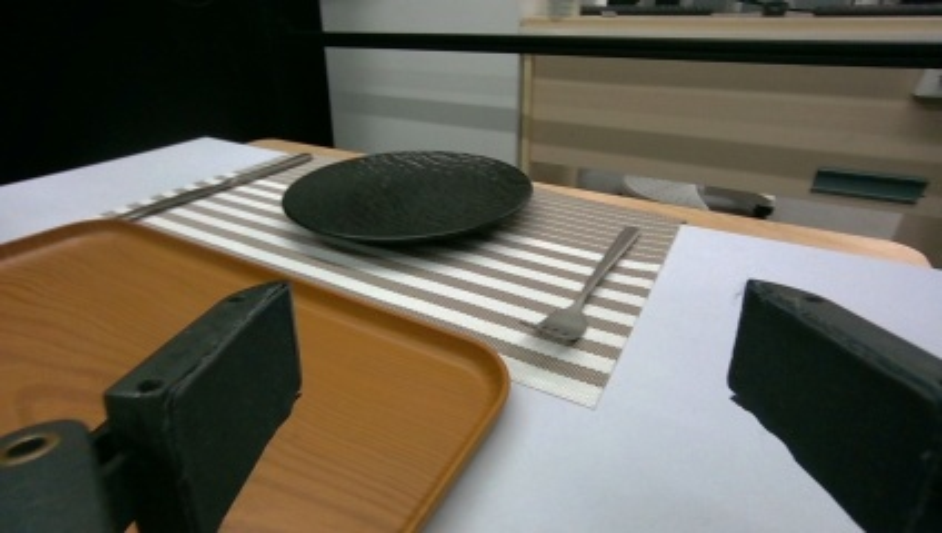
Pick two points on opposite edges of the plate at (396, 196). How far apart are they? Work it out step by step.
Physical size ≈ 20.0 cm
Edges: (285, 197), (529, 197)
Size in the image = 529 - 285 = 244 px
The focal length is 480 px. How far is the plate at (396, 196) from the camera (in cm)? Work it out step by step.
Depth = focal length * physical size / size in the image = 480 * 20.0 / 244 = 39.3 cm
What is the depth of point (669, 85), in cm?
127.7
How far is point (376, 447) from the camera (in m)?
0.197
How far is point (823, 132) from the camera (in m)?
1.161
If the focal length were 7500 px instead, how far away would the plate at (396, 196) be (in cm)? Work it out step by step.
Depth = focal length * physical size / size in the image = 7500 * 20.0 / 244 = 614.8 cm
